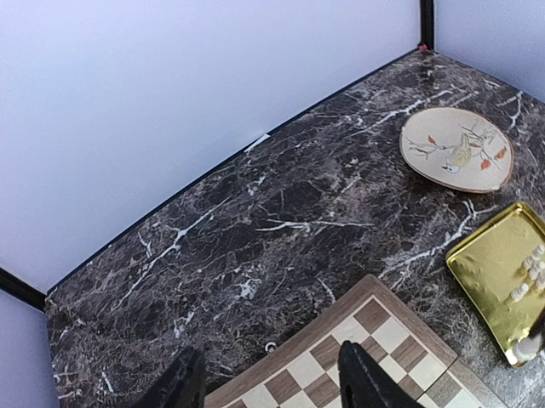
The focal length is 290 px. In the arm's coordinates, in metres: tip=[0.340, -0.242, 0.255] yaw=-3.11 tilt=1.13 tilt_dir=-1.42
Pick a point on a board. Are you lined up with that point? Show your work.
Board: at (295, 377)
Going straight down, the gripper lands at: (328, 390)
Offset right in the image ≈ -0.032 m
Offset up in the image ≈ 0.016 m
Image right, in the arm's axes = (cos(yaw), sin(yaw)) = (cos(-3.11), sin(-3.11)) = (-1.000, -0.032)
Image up, in the arm's axes = (-sin(yaw), cos(yaw)) = (0.032, -1.000)
Move = offset right × image right + offset up × image up = -0.032 × (-1.000, -0.032) + 0.016 × (0.032, -1.000) = (0.033, -0.015) m
Target = tip + move = (0.340, -0.242) + (0.033, -0.015) = (0.373, -0.257) m
Length of the move = √(0.033² + (-0.015)²) = 0.036 m
Lined up (within 0.02 m)? 0.036 ≥ 0.02, so no
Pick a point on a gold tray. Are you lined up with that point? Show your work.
Gold tray: at (485, 263)
Going straight down, the gripper lands at: (328, 390)
Offset right in the image ≈ 0.222 m
Offset up in the image ≈ 0.111 m
Image right, in the arm's axes = (cos(yaw), sin(yaw)) = (cos(-3.11), sin(-3.11)) = (-1.000, -0.032)
Image up, in the arm's axes = (-sin(yaw), cos(yaw)) = (0.032, -1.000)
Move = offset right × image right + offset up × image up = 0.222 × (-1.000, -0.032) + 0.111 × (0.032, -1.000) = (-0.218, -0.118) m
Target = tip + move = (0.340, -0.242) + (-0.218, -0.118) = (0.122, -0.360) m
Length of the move = √((-0.218)² + (-0.118)²) = 0.248 m
Lined up (within 0.02 m)? 0.248 ≥ 0.02, so no
